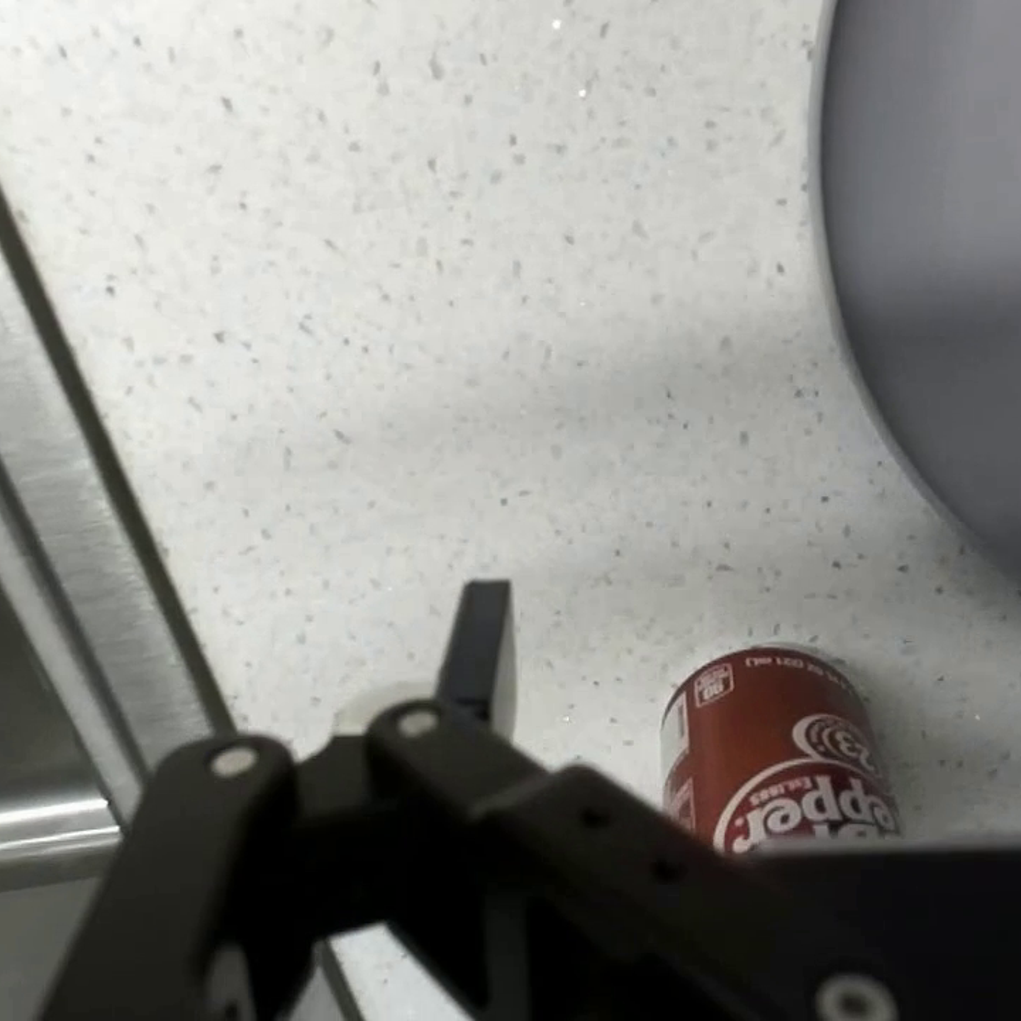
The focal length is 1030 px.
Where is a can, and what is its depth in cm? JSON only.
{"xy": [773, 753], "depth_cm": 23.6}
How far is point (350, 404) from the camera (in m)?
0.258
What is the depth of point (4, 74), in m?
0.229
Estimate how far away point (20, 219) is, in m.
0.242
